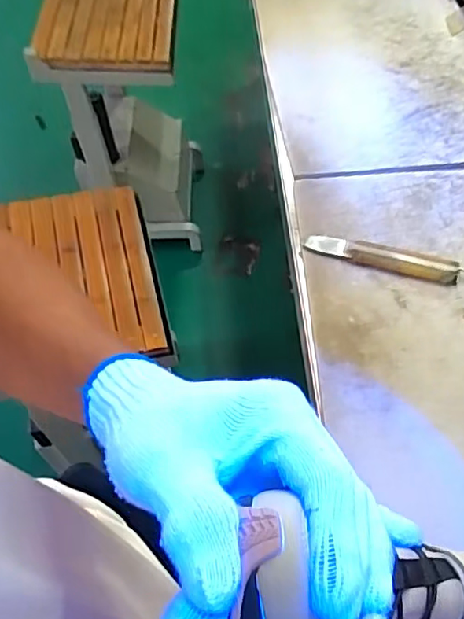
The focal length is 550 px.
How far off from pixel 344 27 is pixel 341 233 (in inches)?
17.17

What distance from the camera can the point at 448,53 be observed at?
0.833m

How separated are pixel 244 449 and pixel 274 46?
0.773 meters

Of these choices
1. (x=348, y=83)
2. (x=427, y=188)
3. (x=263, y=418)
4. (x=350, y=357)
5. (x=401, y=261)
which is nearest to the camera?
(x=263, y=418)

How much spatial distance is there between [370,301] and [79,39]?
1.082 m

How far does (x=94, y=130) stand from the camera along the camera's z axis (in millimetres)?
1491

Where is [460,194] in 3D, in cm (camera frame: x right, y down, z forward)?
(26.9, -12.6, 64.1)

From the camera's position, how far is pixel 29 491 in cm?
35.7

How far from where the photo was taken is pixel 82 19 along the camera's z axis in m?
1.473

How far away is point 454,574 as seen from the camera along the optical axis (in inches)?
9.97

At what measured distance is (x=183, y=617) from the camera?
20.1 cm

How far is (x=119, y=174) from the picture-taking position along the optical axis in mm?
1581

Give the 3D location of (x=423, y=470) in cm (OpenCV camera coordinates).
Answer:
(16.2, 13.6, 42.2)

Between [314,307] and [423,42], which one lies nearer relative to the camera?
[314,307]

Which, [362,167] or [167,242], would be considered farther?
[167,242]

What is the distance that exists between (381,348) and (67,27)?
121.8 cm

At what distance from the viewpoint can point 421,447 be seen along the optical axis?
1.439ft

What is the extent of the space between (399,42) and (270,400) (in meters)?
0.772

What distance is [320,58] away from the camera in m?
0.842

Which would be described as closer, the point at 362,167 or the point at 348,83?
the point at 362,167

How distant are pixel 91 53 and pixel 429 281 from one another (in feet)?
3.377

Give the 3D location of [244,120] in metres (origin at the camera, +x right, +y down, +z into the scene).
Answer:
(0.074, -0.604, 2.083)

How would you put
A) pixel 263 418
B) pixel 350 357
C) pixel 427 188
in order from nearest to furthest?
pixel 263 418, pixel 350 357, pixel 427 188
